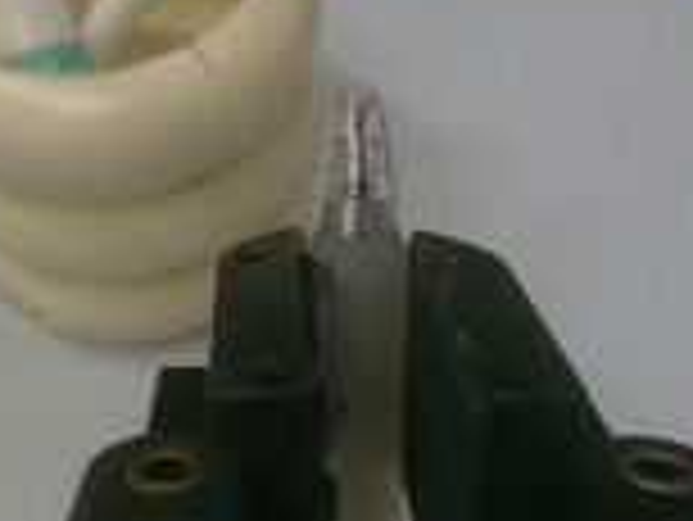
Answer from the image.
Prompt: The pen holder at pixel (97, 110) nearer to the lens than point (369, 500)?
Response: no

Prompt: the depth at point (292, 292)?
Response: 3.4 inches

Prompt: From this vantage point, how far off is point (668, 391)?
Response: 10.7 inches

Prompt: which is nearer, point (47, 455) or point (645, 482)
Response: point (645, 482)

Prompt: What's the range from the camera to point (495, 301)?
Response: 3.3 inches

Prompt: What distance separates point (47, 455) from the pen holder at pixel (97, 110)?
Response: 4.1 inches

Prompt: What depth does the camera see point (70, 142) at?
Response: 7.7 inches

